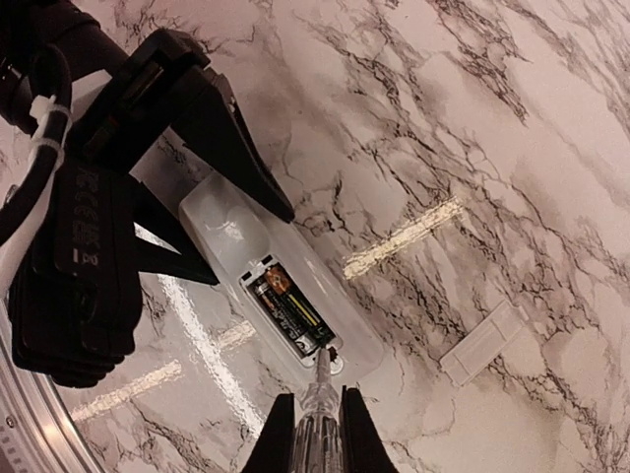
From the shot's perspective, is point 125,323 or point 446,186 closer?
point 125,323

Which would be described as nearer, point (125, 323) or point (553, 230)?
point (125, 323)

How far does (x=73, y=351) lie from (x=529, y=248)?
0.222m

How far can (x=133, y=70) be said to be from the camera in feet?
0.309

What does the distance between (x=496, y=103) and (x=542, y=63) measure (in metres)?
0.067

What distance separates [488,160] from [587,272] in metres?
0.105

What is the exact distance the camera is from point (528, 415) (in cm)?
16.6

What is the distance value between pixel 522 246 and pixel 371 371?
118mm

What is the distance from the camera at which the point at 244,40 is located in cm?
20.4

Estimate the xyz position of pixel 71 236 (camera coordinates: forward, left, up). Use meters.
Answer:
(0.058, 0.048, -0.001)

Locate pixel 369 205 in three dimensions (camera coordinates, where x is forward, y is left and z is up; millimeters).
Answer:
(187, -35, 16)

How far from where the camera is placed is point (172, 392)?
18.2 centimetres

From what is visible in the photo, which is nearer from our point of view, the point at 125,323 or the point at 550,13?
the point at 125,323

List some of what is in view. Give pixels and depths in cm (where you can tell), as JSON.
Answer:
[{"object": "clear-handled screwdriver", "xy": [320, 409]}, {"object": "batteries", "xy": [290, 310], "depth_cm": 16.1}]

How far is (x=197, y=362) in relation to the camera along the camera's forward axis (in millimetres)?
183

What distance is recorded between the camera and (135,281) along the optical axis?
6.6cm

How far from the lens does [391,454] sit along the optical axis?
0.558ft

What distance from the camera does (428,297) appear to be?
0.589 feet
